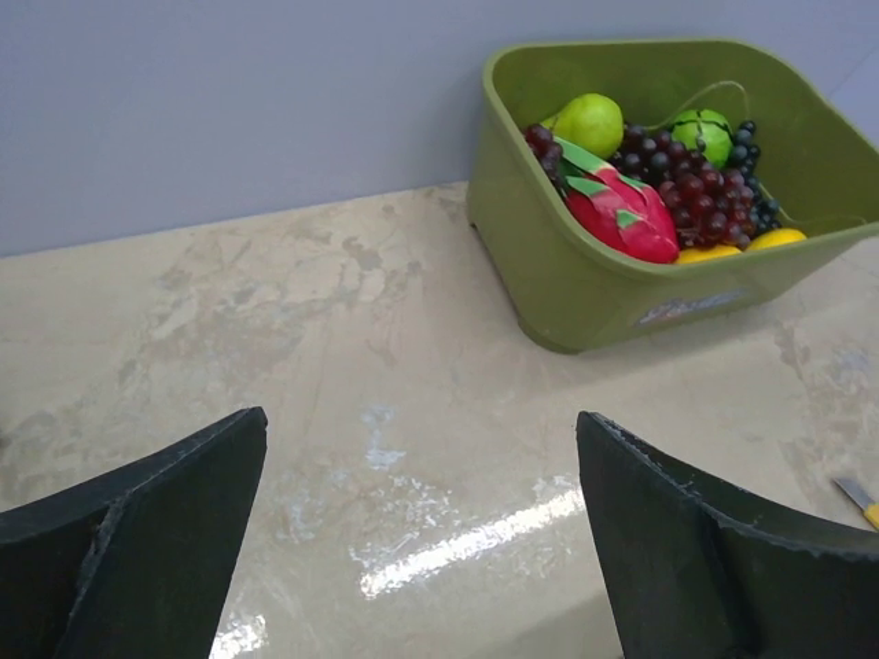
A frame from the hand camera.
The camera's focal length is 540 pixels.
Q: How much further along its pointing direction must the tool tip go to reach the level of the bin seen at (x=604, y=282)?
A: 8.6 inches.
Q: Tell me the sideways distance I'd have to cover to line up with the bin.
A: 5.0 inches right.
